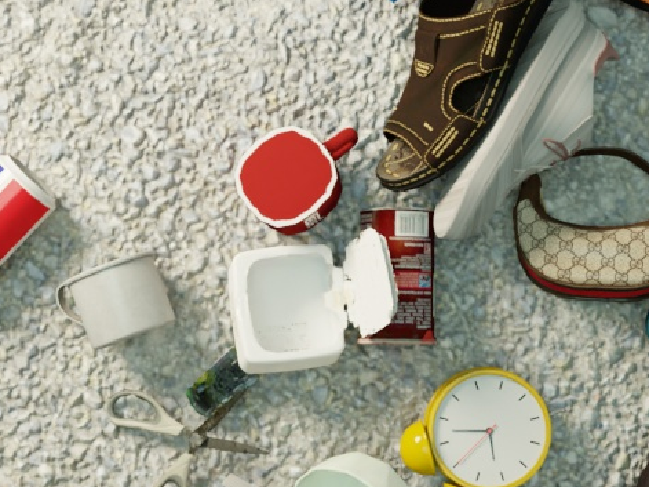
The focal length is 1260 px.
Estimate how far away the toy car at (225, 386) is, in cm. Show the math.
Endpoints: (191, 405), (240, 367)
Physical span ≈ 5.7 cm
Apparent span = sqrt((240 - 191)^2 + (405 - 367)^2) = 62 px
Depth = focal length * physical span / apparent span = 1260 * 5.7 / 62 = 115.8 cm
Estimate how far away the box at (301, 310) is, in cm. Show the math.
Endpoints: (231, 318), (396, 287)
Physical span ≈ 14.6 cm
Apparent span = sqrt((396 - 231)^2 + (318 - 287)^2) = 168 px
Depth = focal length * physical span / apparent span = 1260 * 14.6 / 168 = 109.5 cm
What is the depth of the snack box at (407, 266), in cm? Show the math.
Endpoints: (397, 208), (397, 342)
Physical span ≈ 12.0 cm
Apparent span = 342 - 208 = 134 px
Depth = focal length * physical span / apparent span = 1260 * 12.0 / 134 = 112.8 cm
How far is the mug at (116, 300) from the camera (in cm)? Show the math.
Endpoints: (61, 310), (162, 275)
Physical span ≈ 9.7 cm
Apparent span = sqrt((162 - 61)^2 + (310 - 275)^2) = 107 px
Depth = focal length * physical span / apparent span = 1260 * 9.7 / 107 = 114.2 cm
